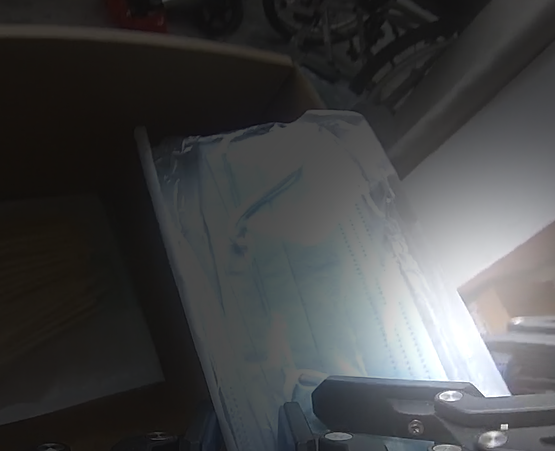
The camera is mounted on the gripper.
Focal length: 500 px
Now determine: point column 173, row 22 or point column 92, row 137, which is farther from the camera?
point column 173, row 22
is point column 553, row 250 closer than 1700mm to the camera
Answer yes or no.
Yes.
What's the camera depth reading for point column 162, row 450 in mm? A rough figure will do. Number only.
91
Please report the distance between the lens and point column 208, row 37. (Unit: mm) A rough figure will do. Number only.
1349
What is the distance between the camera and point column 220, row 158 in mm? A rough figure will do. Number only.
180
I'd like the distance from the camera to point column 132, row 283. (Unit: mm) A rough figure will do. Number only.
227
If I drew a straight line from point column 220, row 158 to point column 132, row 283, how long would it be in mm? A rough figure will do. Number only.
85
